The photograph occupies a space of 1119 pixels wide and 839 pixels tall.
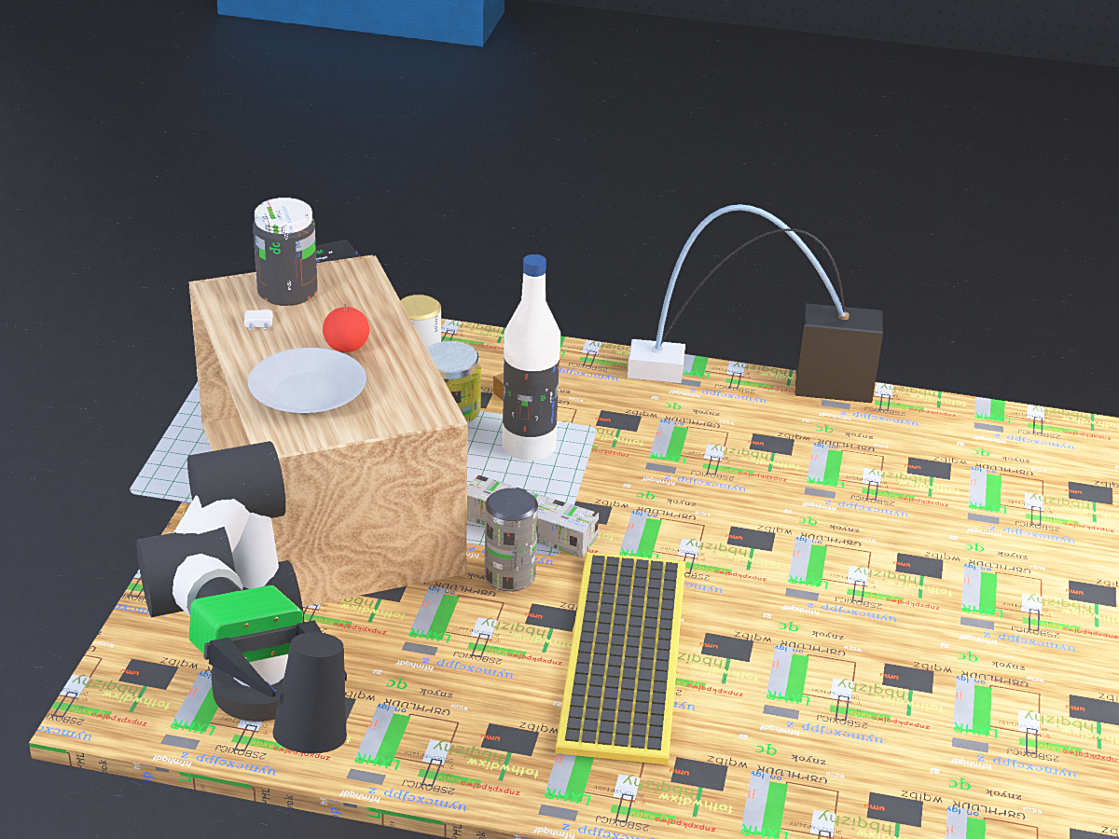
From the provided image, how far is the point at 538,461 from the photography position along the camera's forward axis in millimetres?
2650

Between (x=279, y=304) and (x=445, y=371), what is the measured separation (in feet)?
0.879

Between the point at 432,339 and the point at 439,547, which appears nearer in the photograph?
the point at 439,547

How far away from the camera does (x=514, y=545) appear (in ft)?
7.785

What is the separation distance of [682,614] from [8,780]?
127.2 cm

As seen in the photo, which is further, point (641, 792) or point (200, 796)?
point (200, 796)

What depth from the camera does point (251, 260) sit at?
4417mm

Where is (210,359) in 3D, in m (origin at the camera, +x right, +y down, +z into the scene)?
(-0.485, -0.083, 2.635)

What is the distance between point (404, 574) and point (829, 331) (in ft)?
2.446

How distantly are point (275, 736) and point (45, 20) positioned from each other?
408.0cm

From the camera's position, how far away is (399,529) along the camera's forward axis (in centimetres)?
236.5

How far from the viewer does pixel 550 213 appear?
15.268 feet

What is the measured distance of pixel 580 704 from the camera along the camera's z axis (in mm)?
2231

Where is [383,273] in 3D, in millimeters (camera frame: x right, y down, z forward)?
(-241, -200, 2599)

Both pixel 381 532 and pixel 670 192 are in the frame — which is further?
pixel 670 192

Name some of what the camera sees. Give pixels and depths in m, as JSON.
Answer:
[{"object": "cup", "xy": [312, 695], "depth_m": 1.858}, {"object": "keyboard", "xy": [623, 660], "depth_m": 2.301}]

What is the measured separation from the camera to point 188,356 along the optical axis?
4.077 m

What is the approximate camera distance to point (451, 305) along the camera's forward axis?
428.5cm
